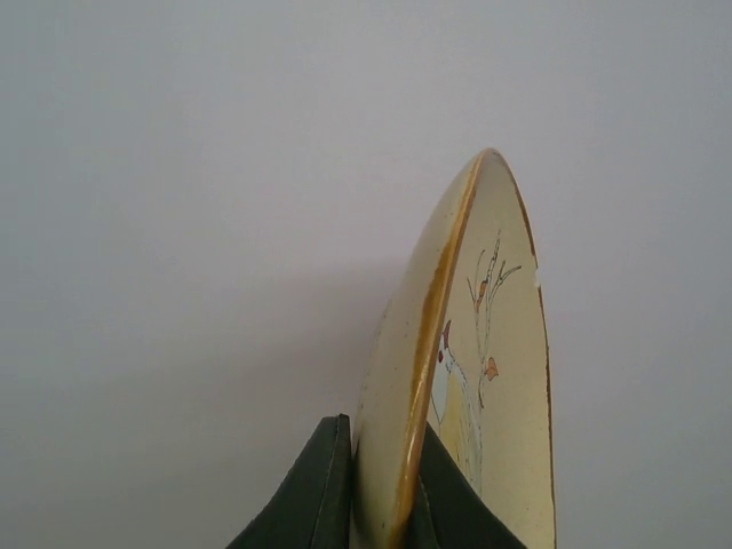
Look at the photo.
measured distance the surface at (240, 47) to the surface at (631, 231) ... 31.3 cm.
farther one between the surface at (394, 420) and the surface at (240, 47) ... The surface at (240, 47).
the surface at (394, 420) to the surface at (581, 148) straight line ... 32.0 cm.
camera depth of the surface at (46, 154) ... 29.0 cm.
